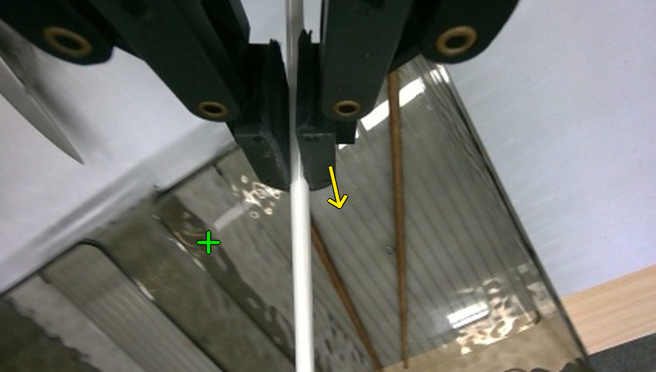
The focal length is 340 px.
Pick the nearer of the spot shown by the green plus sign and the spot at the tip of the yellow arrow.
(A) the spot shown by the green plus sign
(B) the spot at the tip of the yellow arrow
A
